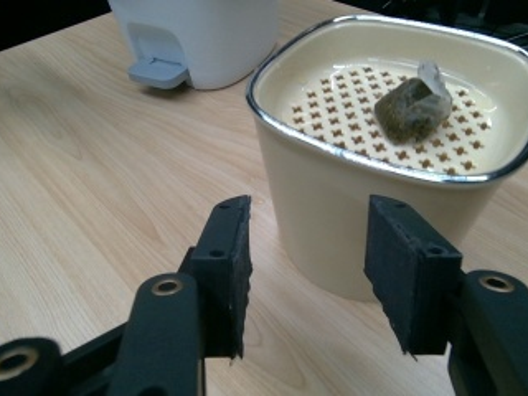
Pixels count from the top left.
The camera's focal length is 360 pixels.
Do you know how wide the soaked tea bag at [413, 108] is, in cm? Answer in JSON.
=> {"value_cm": 3.1}
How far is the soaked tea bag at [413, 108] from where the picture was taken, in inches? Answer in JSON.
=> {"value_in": 7.7}
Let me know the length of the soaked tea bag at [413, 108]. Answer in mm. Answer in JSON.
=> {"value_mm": 43}
